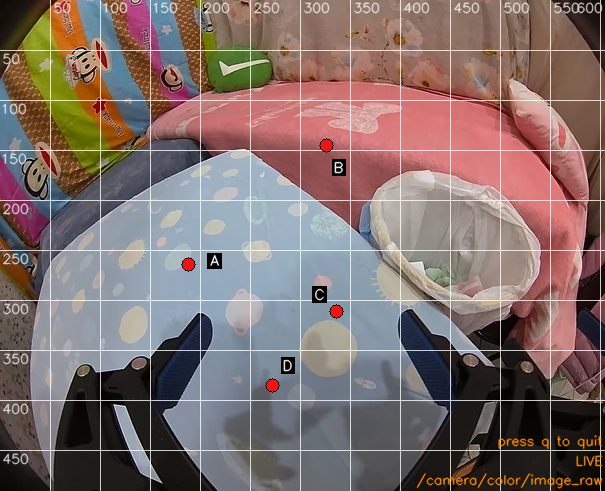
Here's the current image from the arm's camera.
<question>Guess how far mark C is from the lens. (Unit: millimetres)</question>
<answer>218mm</answer>
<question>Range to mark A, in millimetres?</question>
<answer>278mm</answer>
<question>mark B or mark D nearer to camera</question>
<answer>mark D</answer>
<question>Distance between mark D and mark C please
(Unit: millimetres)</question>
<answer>93mm</answer>
